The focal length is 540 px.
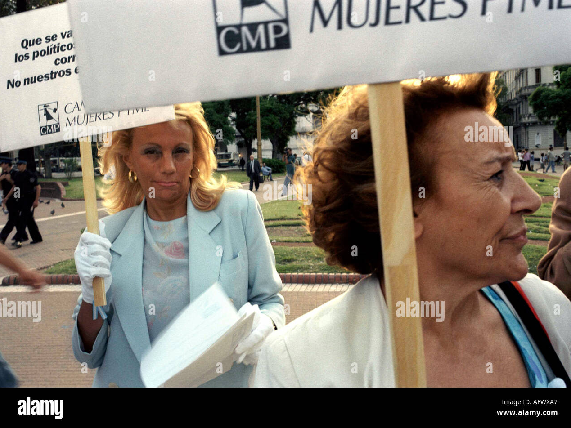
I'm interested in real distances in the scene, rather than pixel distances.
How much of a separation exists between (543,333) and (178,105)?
174cm

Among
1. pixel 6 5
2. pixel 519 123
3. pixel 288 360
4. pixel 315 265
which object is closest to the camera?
pixel 288 360

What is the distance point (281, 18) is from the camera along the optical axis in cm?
123

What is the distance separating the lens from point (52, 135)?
7.46 feet

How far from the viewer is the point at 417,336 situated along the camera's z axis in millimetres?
1263

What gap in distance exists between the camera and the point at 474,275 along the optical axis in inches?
60.5

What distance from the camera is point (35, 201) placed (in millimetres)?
12068

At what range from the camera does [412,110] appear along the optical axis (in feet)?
5.02

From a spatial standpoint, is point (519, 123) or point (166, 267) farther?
point (519, 123)

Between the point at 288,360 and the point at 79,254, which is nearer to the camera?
the point at 288,360

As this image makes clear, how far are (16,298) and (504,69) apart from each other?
840 cm

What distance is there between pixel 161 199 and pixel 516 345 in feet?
5.06

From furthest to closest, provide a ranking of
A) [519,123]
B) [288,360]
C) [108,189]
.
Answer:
[519,123] → [108,189] → [288,360]

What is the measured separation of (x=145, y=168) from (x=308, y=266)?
6.57 m

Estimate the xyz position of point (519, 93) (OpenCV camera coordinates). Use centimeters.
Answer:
(2595, -1333, 5928)

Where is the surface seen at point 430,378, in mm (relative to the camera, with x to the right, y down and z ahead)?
(428, 485, 1577)

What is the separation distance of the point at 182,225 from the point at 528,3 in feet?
5.42

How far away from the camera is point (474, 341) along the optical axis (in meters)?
1.64

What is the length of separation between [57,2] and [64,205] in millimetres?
7810

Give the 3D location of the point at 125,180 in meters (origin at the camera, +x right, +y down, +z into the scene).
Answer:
(-0.78, -0.16, 2.60)

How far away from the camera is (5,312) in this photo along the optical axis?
7816 millimetres

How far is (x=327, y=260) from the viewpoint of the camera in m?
1.84

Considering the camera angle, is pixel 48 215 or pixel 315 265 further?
pixel 48 215
